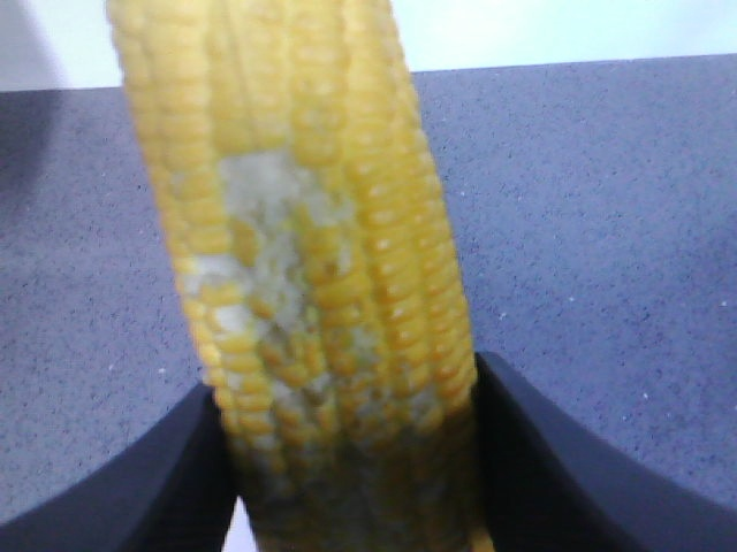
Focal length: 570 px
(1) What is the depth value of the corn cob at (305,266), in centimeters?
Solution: 8.9 centimeters.
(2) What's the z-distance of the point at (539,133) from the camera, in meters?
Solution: 0.526 meters.
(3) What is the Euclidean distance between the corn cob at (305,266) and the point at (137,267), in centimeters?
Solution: 42.3 centimeters.
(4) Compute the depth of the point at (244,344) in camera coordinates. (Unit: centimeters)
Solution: 9.3 centimeters.
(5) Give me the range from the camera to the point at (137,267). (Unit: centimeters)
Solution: 47.3 centimeters.
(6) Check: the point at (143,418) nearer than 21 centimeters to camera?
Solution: No.
